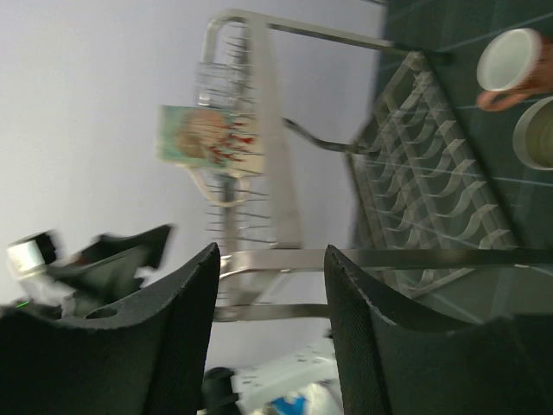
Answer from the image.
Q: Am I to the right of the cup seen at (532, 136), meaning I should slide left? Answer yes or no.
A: no
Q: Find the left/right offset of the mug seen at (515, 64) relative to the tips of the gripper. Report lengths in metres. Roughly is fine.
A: 0.28 to the right
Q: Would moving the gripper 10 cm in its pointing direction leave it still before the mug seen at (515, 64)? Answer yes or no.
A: yes
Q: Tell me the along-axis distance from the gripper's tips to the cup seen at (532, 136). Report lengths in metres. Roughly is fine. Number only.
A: 0.23
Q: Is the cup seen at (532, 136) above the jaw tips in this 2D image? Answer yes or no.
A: yes
